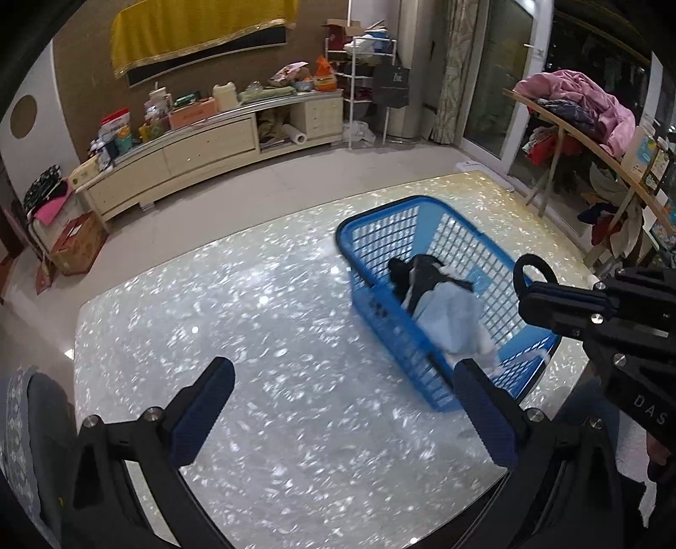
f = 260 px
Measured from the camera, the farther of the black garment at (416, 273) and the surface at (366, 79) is the surface at (366, 79).
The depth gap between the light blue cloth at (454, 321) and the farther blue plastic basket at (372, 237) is 5.4 cm.
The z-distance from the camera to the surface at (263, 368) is 32.5 cm.
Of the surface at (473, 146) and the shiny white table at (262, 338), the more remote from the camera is the surface at (473, 146).
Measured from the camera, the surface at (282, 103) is 123.6 cm away.
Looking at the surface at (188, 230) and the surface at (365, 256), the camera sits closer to the surface at (365, 256).
